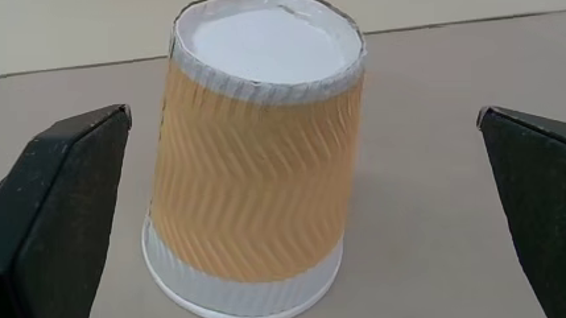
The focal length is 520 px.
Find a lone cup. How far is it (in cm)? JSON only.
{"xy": [259, 157], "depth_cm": 14.2}
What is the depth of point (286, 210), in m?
0.155
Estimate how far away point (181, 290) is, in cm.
16.6
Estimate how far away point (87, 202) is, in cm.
7.8
